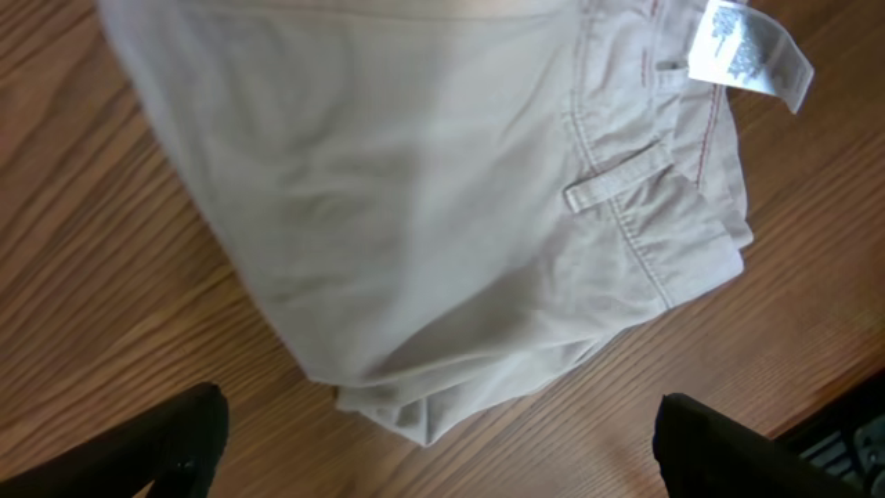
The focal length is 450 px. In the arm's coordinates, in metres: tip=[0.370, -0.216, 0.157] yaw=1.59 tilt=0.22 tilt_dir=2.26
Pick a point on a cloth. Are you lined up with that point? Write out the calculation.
Cloth: at (457, 158)
Going straight down, the gripper lands at: (402, 262)
Gap right in the image ≈ 0.024 m
Gap up in the image ≈ 0.041 m
Image right, in the arm's axes = (cos(yaw), sin(yaw)) = (cos(1.59), sin(1.59)) = (-0.019, 1.000)
Image up, in the arm's axes = (-sin(yaw), cos(yaw)) = (-1.000, -0.019)
Move = gap right · image right + gap up · image up = 0.024 · (-0.019, 1.000) + 0.041 · (-1.000, -0.019) = (-0.041, 0.023) m
Target = tip + move = (0.370, -0.216) + (-0.041, 0.023) = (0.329, -0.193) m
Distance to move = √((-0.041)² + 0.023²) = 0.047 m
Lined up (within 0.02 m)? 0.047 ≥ 0.02, so no
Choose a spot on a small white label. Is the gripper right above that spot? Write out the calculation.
Small white label: at (744, 56)
Going straight down, the gripper lands at: (402, 262)
Gap right in the image ≈ 0.177 m
Gap up in the image ≈ 0.086 m
Image right, in the arm's axes = (cos(yaw), sin(yaw)) = (cos(1.59), sin(1.59)) = (-0.019, 1.000)
Image up, in the arm's axes = (-sin(yaw), cos(yaw)) = (-1.000, -0.019)
Move = gap right · image right + gap up · image up = 0.177 · (-0.019, 1.000) + 0.086 · (-1.000, -0.019) = (-0.089, 0.175) m
Target = tip + move = (0.370, -0.216) + (-0.089, 0.175) = (0.281, -0.041) m
Distance to move = √((-0.089)² + 0.175²) = 0.196 m
Lined up (within 0.02 m)? 0.196 ≥ 0.02, so no
